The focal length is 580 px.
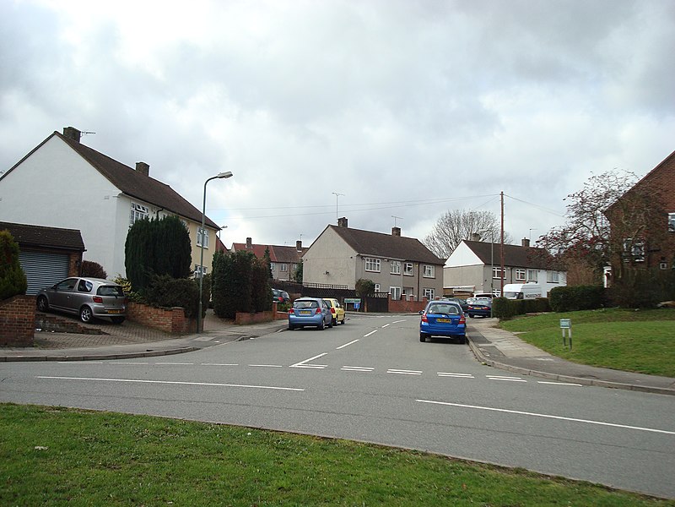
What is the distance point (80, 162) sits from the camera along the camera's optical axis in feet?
104

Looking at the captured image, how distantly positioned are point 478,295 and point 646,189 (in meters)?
25.7

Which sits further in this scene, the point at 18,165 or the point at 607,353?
the point at 18,165

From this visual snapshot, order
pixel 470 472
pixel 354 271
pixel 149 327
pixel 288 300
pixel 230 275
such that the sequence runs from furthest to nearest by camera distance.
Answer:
pixel 354 271
pixel 288 300
pixel 230 275
pixel 149 327
pixel 470 472

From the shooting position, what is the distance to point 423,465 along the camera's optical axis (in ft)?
18.5

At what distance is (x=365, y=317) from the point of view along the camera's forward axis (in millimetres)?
47156

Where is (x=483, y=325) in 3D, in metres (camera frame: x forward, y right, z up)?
(33.06, 8.30, -4.09)

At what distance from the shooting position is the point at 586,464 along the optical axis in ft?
20.4

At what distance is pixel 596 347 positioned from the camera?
17.0 m

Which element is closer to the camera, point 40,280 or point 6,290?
point 6,290

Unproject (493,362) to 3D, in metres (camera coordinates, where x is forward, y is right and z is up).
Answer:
(16.28, 4.35, -3.03)

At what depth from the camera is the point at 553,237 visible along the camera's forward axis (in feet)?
102

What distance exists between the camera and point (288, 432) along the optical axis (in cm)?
697

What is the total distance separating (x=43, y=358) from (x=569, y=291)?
83.7ft

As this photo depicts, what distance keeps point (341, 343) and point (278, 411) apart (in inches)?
523

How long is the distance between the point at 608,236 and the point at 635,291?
3477 millimetres

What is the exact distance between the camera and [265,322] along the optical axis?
3203 centimetres

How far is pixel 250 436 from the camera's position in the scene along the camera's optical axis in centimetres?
651

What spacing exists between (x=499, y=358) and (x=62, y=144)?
87.0 ft

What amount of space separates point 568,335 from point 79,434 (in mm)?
17233

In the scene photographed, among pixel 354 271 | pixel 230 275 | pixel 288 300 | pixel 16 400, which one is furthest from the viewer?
pixel 354 271

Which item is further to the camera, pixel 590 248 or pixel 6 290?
pixel 590 248

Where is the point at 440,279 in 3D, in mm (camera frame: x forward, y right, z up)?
(72000, 12762, -3177)
